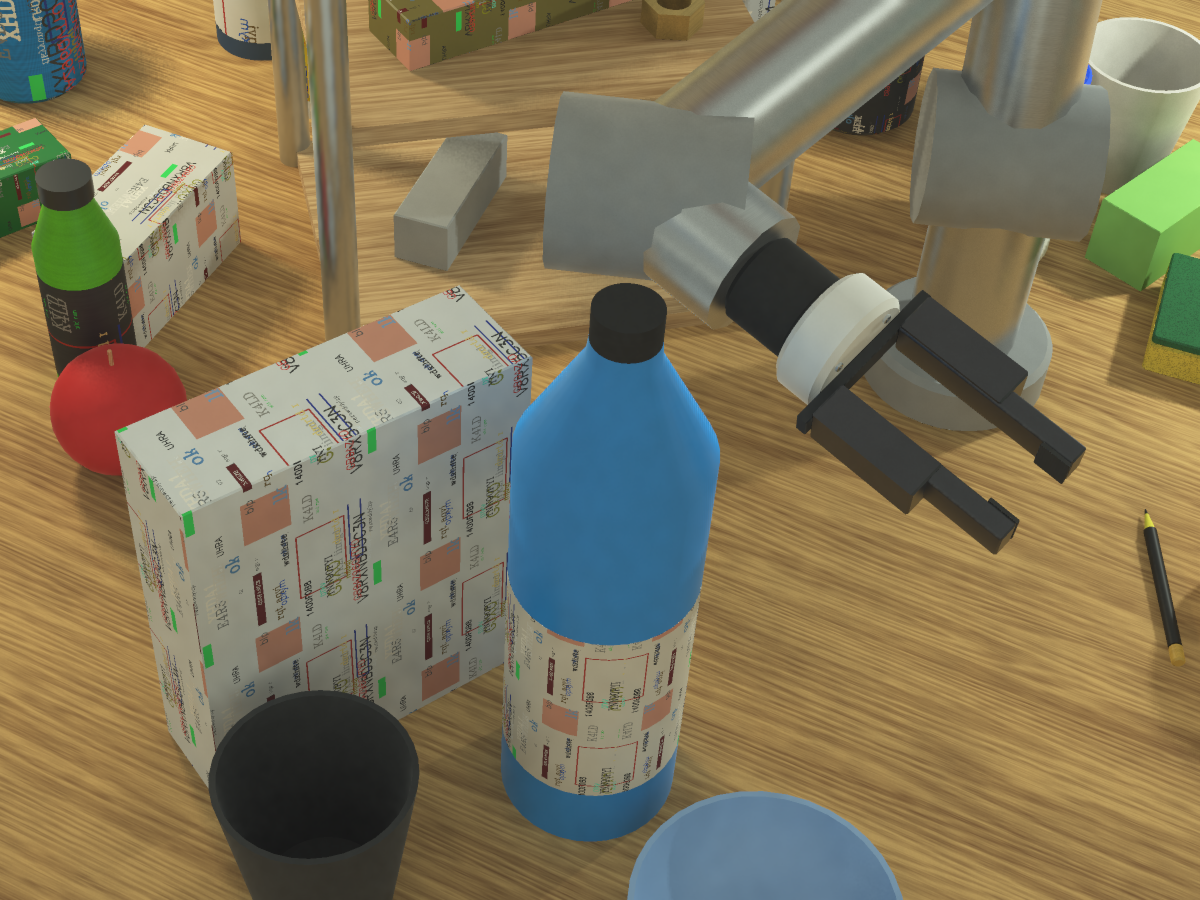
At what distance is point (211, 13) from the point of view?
1.414 meters

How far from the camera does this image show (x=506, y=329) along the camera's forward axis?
1166 mm

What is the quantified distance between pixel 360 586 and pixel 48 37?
60.0cm

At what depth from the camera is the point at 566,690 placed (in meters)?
0.842

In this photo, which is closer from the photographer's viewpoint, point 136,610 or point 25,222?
point 136,610

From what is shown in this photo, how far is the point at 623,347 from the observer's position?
72.9 centimetres

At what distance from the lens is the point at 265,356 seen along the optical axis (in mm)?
1155

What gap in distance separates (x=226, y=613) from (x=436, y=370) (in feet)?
0.465

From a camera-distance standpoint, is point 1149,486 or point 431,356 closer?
point 431,356

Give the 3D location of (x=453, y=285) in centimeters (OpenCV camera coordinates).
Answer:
(-9.3, -10.5, 119.2)

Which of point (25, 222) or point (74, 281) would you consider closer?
point (74, 281)

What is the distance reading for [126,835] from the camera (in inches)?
35.93

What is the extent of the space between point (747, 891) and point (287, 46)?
2.073 feet

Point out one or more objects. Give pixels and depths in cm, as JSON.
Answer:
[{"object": "box", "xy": [331, 521], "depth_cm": 83.2}, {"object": "bottle", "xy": [78, 265], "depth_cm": 103.9}]

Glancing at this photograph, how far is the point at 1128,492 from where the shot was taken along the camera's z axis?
111.5cm

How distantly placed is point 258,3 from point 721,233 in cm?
58.9

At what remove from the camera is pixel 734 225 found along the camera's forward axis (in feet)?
2.897

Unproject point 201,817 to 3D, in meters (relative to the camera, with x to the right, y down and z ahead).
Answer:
(-0.196, 0.181, 0.922)
